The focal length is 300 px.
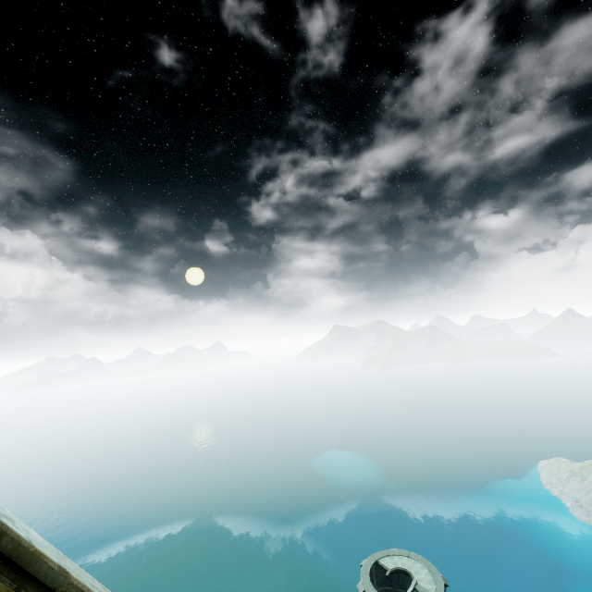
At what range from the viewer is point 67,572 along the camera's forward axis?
350 centimetres

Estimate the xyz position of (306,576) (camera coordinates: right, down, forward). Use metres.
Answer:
(2.11, 55.78, 58.81)

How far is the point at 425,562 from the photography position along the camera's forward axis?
2711cm

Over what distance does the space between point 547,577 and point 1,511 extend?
2956 inches

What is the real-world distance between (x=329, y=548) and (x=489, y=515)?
34.3 m

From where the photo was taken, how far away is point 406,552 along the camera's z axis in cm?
2856

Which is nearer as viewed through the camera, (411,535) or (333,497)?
(411,535)

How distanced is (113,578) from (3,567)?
86487 millimetres

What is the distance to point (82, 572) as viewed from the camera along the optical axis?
4.05m

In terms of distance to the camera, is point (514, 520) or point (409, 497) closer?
point (514, 520)

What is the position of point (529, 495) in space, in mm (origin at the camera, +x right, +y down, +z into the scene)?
(49637, 42363, 62906)

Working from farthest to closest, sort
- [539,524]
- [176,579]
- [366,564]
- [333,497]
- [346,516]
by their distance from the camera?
[333,497] → [346,516] → [176,579] → [539,524] → [366,564]

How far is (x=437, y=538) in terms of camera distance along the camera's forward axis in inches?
2382

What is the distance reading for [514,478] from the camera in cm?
7100

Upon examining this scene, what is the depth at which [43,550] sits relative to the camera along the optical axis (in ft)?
11.3

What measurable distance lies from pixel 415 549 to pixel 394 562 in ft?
136

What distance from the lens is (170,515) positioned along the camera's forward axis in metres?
79.0

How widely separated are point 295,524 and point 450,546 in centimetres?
3469

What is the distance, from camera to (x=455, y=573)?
5256 cm

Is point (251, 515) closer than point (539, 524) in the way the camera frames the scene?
No

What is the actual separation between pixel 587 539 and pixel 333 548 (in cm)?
4536

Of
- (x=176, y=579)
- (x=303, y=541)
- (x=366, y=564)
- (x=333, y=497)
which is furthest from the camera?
(x=333, y=497)

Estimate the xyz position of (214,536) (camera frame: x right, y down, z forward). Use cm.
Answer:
(-1955, 5732, 7069)
